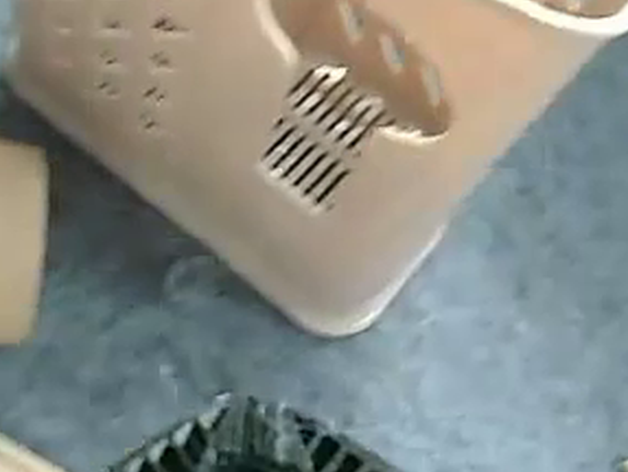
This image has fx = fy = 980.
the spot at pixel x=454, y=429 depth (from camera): 299 mm
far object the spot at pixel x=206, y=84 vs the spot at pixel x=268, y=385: The spot at pixel x=268, y=385
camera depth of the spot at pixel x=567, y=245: 342 mm
